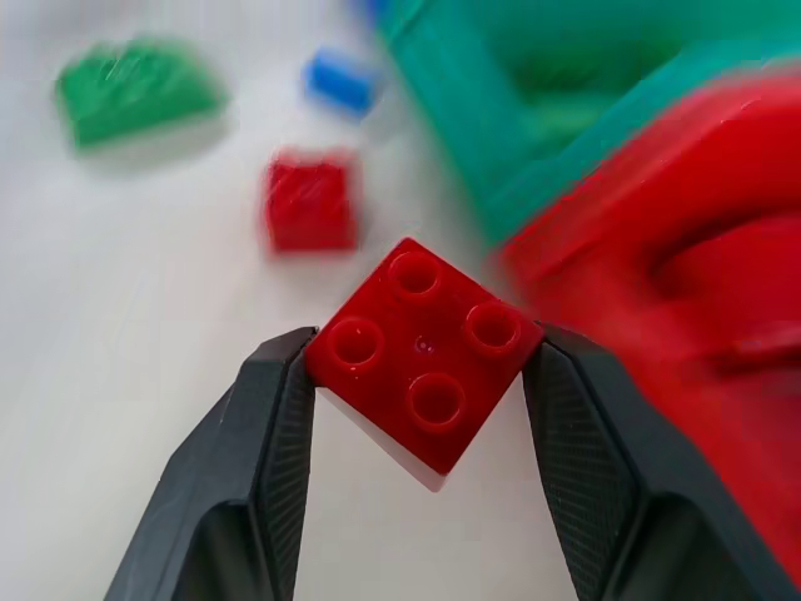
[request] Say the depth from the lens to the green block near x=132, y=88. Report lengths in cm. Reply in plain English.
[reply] Along the camera's viewing axis, the green block near x=132, y=88 is 19.3 cm out.
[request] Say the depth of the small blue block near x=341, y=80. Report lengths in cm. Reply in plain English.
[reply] Along the camera's viewing axis, the small blue block near x=341, y=80 is 21.3 cm out.
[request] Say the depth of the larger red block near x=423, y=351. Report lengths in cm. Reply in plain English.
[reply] Along the camera's viewing axis, the larger red block near x=423, y=351 is 8.6 cm out.
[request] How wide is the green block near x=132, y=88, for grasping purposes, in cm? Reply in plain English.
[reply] The width across the green block near x=132, y=88 works out to 3.5 cm.
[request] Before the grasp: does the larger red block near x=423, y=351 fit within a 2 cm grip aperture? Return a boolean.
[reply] false
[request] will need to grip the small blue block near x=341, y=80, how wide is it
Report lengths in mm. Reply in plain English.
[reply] Measured across, the small blue block near x=341, y=80 comes to 18 mm.
